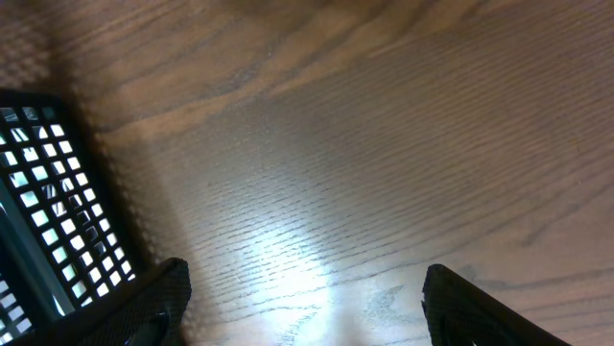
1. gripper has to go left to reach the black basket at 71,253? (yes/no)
yes
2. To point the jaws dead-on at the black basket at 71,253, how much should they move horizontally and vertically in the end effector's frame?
left by 5.7 inches, down by 2.1 inches
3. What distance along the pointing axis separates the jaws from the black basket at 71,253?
3.1 inches
